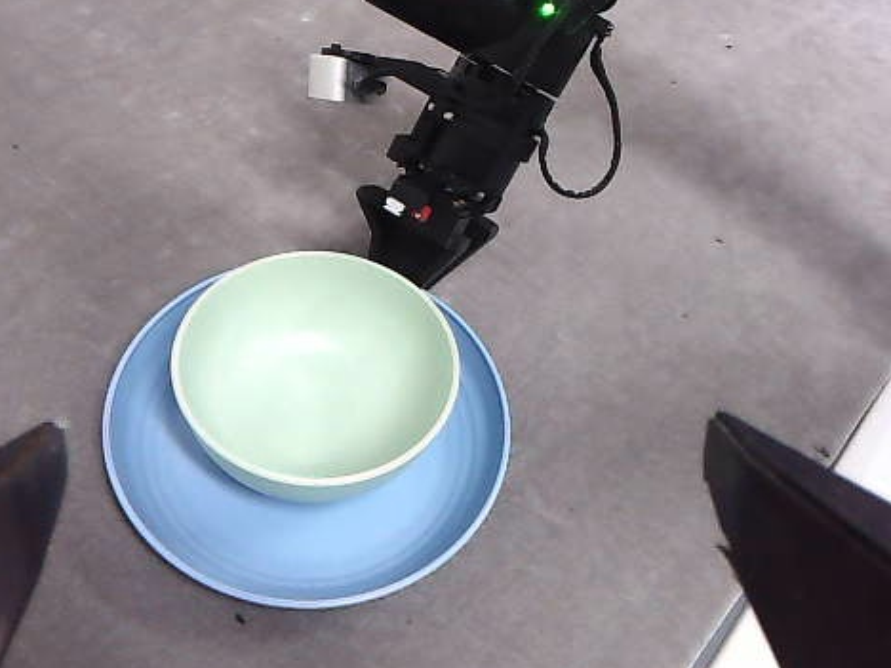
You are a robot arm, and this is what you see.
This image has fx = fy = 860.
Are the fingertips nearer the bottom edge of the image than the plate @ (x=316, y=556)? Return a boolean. False.
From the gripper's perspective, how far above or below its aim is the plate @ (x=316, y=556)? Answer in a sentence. Shift 21.1 centimetres down to line up.
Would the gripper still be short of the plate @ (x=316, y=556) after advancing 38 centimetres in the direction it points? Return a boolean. false
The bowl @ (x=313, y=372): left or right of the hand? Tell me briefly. Left, no doubt.
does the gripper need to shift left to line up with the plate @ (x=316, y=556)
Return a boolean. true
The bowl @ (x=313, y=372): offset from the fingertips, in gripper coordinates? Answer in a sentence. Move 4.3 centimetres left, 16.4 centimetres down and 31.0 centimetres forward.
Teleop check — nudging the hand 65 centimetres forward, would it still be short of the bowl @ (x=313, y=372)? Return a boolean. false
